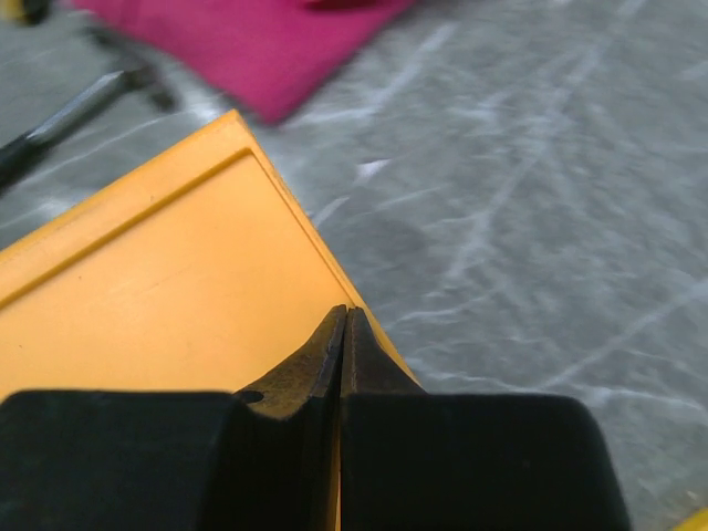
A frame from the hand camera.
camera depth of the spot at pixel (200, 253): 14.8 centimeters.
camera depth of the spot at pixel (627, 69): 32.6 centimeters.
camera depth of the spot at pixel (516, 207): 31.3 centimeters.
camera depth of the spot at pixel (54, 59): 28.5 centimeters.
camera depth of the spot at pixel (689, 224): 32.6 centimeters.
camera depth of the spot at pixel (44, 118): 28.3 centimeters.
